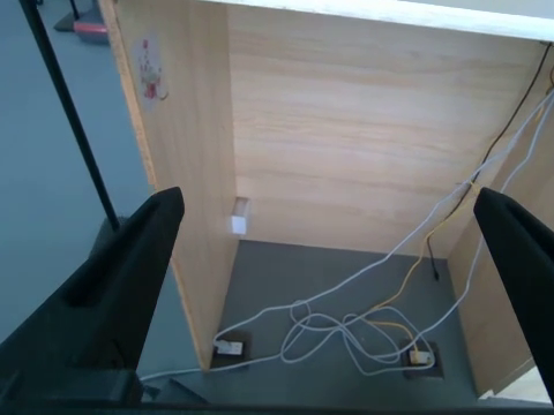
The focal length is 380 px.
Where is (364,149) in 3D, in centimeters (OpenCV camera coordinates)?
(22.9, -15.2, 99.2)

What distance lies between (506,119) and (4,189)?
155.0 cm

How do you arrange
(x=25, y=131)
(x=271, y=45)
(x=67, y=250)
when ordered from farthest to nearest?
(x=25, y=131) → (x=67, y=250) → (x=271, y=45)

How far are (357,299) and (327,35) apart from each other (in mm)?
744

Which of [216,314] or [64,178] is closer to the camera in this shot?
[216,314]

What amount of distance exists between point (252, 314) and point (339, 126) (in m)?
0.58

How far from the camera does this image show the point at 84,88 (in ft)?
5.62

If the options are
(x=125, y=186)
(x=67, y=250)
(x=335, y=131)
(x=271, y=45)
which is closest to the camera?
(x=271, y=45)

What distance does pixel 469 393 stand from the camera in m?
0.99

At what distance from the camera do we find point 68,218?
129.6 centimetres

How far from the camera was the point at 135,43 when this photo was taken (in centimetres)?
41.4

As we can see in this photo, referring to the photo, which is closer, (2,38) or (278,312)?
(278,312)

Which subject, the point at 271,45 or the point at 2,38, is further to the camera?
the point at 2,38

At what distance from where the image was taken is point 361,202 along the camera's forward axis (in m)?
1.13

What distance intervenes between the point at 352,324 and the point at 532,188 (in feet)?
1.94

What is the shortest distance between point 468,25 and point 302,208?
0.85m

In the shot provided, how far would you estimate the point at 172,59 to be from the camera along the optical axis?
52.6cm

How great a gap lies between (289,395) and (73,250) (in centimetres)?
78.2

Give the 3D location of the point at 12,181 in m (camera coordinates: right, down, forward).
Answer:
(-0.903, -0.088, 1.384)

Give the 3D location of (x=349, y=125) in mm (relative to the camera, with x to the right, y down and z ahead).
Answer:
(181, -205, 949)

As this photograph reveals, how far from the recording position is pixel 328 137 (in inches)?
38.60

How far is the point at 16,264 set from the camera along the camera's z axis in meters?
1.19

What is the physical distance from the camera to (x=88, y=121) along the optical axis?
1.59 metres
